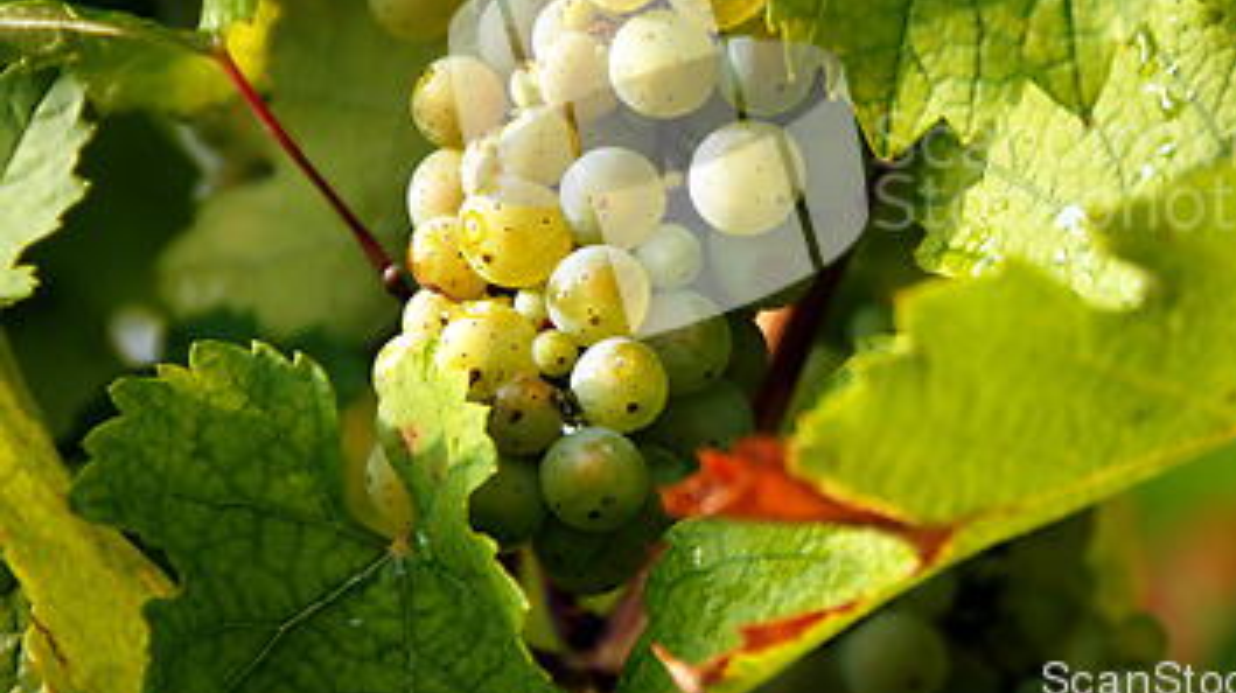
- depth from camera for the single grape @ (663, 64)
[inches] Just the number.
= 12.8
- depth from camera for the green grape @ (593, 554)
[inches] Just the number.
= 13.2
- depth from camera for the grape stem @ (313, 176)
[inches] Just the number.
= 14.4
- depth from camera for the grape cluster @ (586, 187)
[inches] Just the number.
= 13.0
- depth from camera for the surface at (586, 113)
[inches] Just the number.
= 13.2
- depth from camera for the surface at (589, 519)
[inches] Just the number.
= 12.9
